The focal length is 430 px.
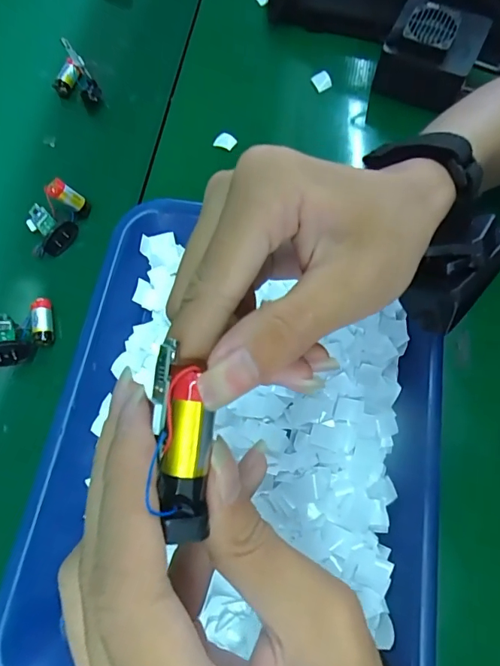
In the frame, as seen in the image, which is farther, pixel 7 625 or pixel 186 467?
pixel 7 625

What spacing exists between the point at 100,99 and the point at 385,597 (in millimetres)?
482

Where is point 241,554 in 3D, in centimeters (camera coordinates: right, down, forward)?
(-0.2, 6.2, 12.5)

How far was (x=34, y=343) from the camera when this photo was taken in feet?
1.10

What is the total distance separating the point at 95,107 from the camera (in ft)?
1.39

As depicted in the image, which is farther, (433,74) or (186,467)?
(433,74)

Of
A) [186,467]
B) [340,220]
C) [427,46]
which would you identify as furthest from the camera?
[427,46]

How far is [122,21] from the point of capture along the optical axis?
46.3 cm

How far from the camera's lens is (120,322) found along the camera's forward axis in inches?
13.12

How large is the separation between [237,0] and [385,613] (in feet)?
1.86

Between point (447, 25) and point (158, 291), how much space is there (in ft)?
1.08

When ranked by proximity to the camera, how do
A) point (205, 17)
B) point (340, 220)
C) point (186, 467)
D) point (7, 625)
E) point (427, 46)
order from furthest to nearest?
point (205, 17), point (427, 46), point (7, 625), point (340, 220), point (186, 467)

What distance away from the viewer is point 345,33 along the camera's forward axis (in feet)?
1.42

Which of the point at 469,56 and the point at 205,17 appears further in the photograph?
the point at 205,17

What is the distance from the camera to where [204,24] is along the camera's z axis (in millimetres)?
437

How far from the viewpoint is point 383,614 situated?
26.7cm

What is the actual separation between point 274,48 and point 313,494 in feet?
1.47

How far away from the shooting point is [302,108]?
0.49m

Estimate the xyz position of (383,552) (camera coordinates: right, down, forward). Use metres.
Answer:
(0.084, 0.137, 0.281)

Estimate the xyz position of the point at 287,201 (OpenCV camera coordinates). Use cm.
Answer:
(1.1, -4.0, 13.0)

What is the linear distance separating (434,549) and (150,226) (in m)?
0.30

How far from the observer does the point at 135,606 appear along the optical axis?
9.5 centimetres

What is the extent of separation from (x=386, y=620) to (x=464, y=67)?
42.1 cm
